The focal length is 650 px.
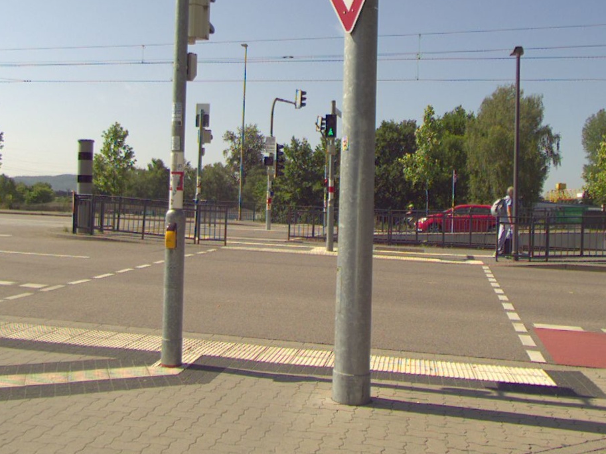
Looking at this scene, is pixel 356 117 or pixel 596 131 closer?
pixel 356 117

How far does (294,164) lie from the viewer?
233ft

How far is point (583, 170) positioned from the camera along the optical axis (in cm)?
4441

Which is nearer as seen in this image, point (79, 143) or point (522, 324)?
point (522, 324)

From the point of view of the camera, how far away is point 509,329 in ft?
24.1

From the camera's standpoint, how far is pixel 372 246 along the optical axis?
16.6 meters

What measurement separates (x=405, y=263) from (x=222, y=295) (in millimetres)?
5801

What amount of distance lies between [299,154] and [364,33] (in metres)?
66.2

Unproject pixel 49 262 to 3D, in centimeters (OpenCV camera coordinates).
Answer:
(-434, 58, 1094)

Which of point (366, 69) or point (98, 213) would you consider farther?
point (98, 213)

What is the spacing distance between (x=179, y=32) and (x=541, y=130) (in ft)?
227

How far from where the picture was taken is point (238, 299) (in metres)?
8.27

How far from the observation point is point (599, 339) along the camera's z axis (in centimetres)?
709

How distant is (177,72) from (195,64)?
16 centimetres

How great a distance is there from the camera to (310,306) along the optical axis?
8023mm

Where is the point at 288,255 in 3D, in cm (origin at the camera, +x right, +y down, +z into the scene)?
(-33, 56, 1368)

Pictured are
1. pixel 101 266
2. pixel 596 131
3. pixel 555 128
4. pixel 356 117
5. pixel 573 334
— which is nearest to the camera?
pixel 356 117

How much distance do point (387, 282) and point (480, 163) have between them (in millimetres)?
61502

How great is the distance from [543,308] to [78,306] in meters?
5.82

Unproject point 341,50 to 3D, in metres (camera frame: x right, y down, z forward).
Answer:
(0.25, -1.13, 4.33)

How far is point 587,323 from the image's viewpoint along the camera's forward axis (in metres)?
7.92

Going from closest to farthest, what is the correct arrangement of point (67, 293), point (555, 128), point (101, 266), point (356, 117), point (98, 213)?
point (356, 117), point (67, 293), point (101, 266), point (98, 213), point (555, 128)

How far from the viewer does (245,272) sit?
10806 millimetres
